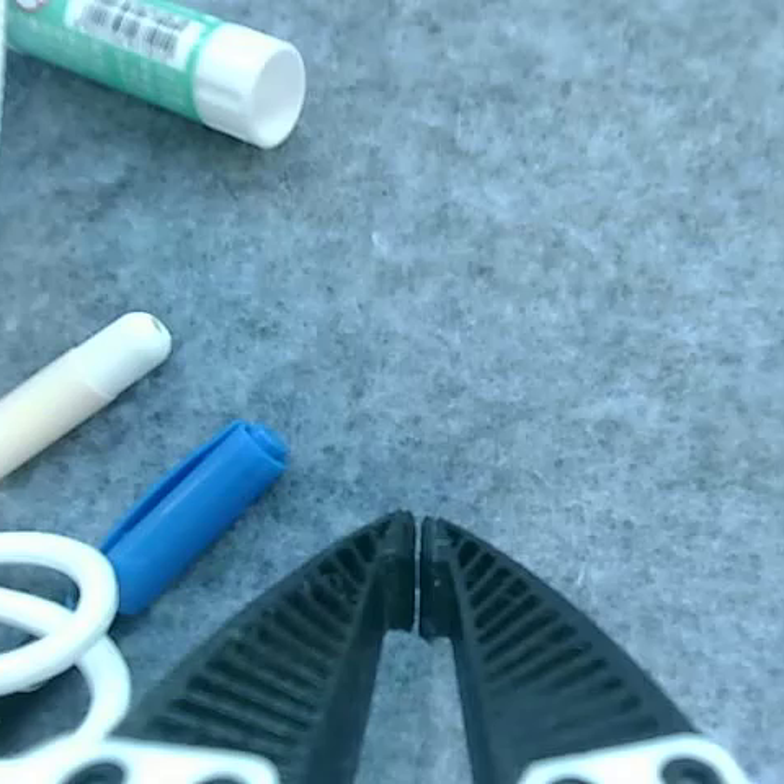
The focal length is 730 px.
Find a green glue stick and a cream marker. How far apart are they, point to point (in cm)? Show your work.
Green glue stick: pixel (155, 56), depth ≈ 14.0 cm
Cream marker: pixel (40, 410), depth ≈ 14.0 cm
Gap across the image ≈ 7.1 cm
Depth gap = 14.0 - 14.0 = 0.0 cm
Total distance = sqrt(gap across the image^2 + depth gap^2) = sqrt(7.1^2 + 0.0^2) = 7.1 cm
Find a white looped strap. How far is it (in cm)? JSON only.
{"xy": [7, 613], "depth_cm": 12.8}
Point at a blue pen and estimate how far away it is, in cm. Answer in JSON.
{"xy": [188, 512], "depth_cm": 13.5}
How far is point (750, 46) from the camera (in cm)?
15.0
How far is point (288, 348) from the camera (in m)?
0.15
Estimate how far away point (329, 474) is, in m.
0.14
